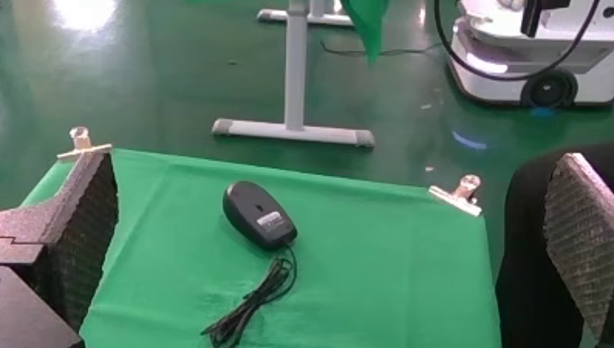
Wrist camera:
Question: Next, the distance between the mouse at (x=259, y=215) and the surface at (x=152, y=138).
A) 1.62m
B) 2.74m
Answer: A

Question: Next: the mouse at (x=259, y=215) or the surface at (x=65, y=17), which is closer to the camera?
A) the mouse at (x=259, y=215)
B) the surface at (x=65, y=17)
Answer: A

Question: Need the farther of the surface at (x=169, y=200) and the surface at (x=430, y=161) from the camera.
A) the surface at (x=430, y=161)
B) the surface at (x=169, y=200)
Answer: A

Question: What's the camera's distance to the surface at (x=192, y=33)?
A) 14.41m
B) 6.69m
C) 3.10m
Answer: C

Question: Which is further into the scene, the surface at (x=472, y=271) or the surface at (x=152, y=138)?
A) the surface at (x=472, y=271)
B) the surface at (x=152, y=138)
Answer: B

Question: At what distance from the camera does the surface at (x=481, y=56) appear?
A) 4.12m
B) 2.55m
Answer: B

